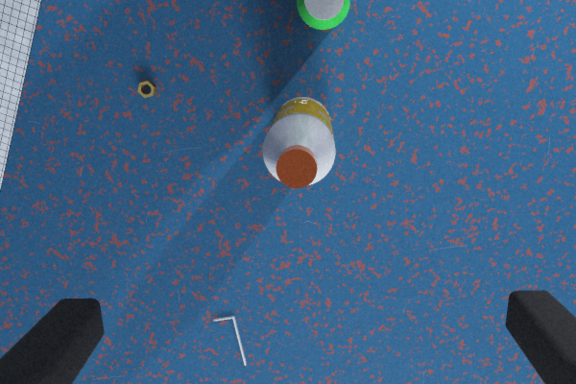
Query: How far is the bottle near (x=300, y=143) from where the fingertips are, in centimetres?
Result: The fingertips are 25 cm from the bottle near (x=300, y=143).
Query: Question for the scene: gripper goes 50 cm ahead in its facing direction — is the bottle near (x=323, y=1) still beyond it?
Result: no
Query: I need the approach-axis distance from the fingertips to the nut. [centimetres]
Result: Approximately 39 cm.
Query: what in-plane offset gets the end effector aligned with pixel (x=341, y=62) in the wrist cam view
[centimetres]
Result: Correction is 4 cm right and 3 cm up.
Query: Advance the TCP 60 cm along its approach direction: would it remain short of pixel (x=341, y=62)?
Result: no
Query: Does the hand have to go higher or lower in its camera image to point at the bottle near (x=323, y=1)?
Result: Up, toward the bottle near (x=323, y=1).
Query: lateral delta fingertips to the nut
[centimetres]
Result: 17 cm left, roughly.
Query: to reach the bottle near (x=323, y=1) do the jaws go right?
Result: yes
